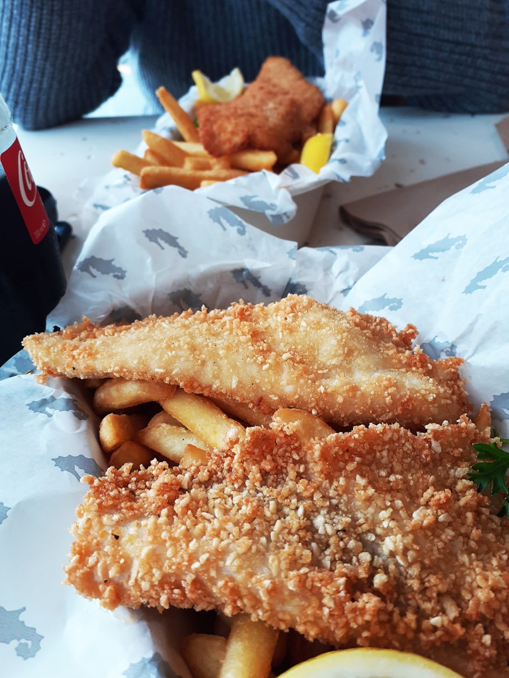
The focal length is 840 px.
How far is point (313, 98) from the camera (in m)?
0.641
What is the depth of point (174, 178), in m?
0.567
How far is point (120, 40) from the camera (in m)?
0.765
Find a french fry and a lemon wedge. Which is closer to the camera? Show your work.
French fry: pixel (183, 176), depth ≈ 56.4 cm
Lemon wedge: pixel (218, 87), depth ≈ 68.4 cm
Comparison: 56.4 < 68.4
Answer: french fry
